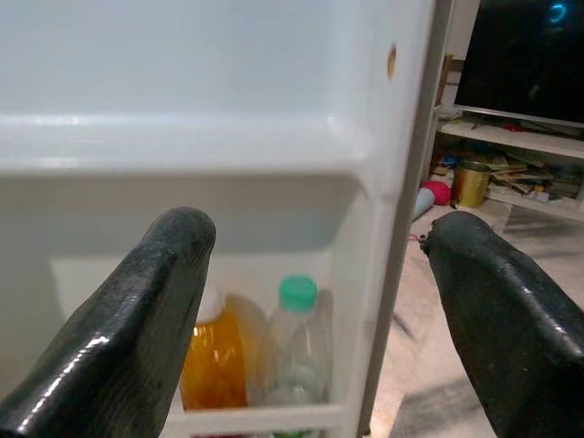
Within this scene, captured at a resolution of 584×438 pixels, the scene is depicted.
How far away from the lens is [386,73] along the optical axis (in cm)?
17.4

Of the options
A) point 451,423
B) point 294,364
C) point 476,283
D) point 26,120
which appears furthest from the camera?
point 451,423

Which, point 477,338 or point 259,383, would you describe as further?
point 259,383

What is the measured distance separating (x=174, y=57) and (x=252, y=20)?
5.0 centimetres

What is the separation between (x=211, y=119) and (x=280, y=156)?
53 millimetres

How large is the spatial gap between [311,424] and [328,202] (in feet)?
0.596

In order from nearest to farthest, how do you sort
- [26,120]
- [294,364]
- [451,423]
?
[26,120], [294,364], [451,423]

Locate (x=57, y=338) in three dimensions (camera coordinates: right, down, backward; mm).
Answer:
(-36, 19, -57)

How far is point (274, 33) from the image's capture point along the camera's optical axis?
0.686 ft

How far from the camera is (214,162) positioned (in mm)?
203

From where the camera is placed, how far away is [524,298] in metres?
0.064

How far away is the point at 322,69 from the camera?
21.8cm

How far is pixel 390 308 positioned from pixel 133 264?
199 millimetres

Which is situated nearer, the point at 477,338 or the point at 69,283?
the point at 477,338

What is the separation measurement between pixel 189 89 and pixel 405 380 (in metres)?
0.856

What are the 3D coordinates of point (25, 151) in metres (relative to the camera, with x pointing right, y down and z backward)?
(-0.147, -0.035, -0.203)

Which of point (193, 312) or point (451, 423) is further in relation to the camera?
point (451, 423)

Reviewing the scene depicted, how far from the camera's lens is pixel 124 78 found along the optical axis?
0.710ft

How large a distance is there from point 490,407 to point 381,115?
0.460 feet

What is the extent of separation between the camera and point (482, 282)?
0.245 ft

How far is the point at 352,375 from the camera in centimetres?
25.4

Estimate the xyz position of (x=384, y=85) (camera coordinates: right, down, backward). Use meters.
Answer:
(0.046, -0.063, -0.177)

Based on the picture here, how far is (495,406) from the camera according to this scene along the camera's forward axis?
2.84 inches
